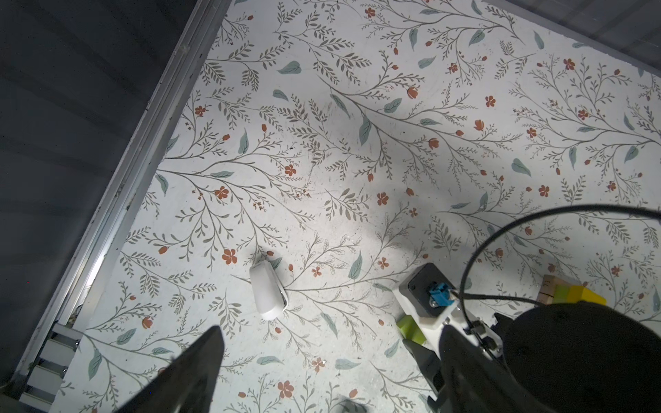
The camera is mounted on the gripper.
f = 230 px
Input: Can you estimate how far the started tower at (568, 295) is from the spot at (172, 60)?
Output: 61.4 centimeters or so.
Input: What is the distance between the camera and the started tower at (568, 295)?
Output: 28.6 centimeters, roughly.
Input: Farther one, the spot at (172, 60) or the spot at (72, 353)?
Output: The spot at (172, 60), I'd say.
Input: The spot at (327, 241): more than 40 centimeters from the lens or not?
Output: no
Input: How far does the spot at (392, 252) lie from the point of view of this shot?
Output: Close to 30.7 centimeters.
